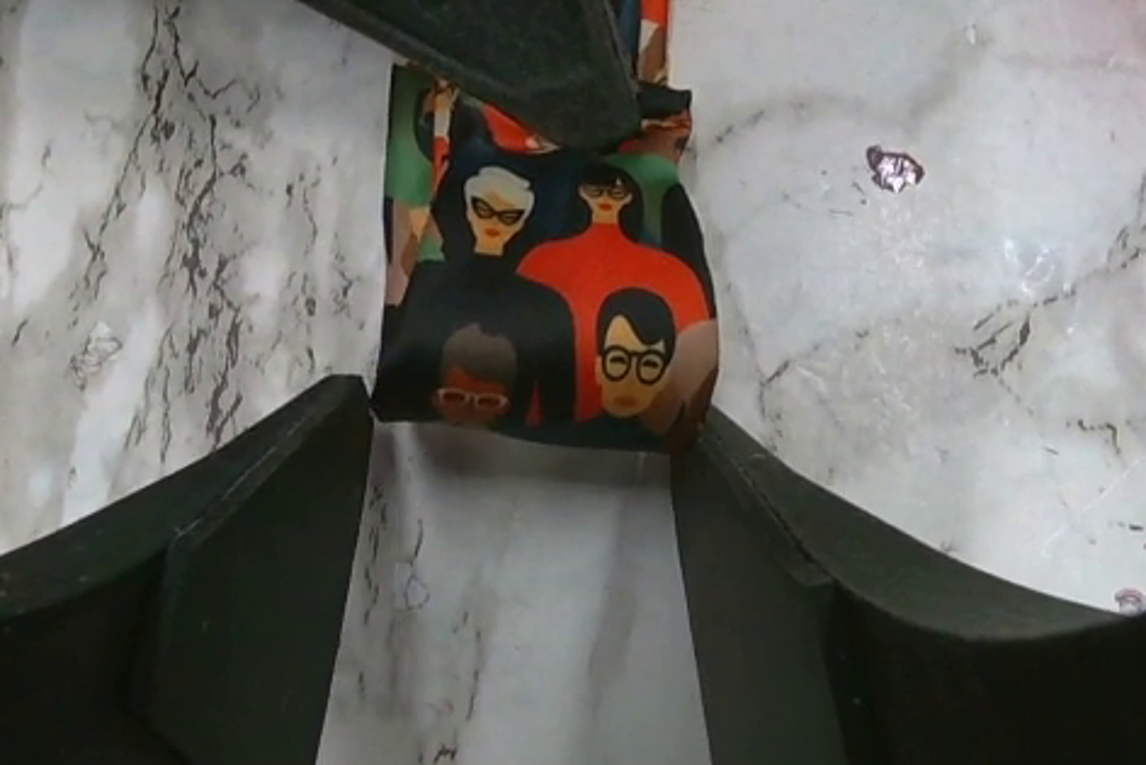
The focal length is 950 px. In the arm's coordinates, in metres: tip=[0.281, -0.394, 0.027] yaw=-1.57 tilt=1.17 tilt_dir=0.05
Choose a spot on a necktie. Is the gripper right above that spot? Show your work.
Necktie: pixel (547, 304)
Where the gripper would land: (500, 422)
Offset right in the image ~ 0.010 m
Offset up in the image ~ 0.010 m
Image right, in the arm's axes = (cos(yaw), sin(yaw)) = (cos(-1.57), sin(-1.57)) = (0.001, -1.000)
Image up, in the arm's axes = (-sin(yaw), cos(yaw)) = (1.000, 0.001)
Move = offset right * image right + offset up * image up = 0.010 * (0.001, -1.000) + 0.010 * (1.000, 0.001) = (0.010, -0.010) m
Goal = tip + move = (0.281, -0.394) + (0.010, -0.010) = (0.291, -0.404) m
Length of the move = sqrt(0.010**2 + (-0.010)**2) = 0.014 m
Lined up (within 0.02 m)? 0.014 < 0.02, so yes
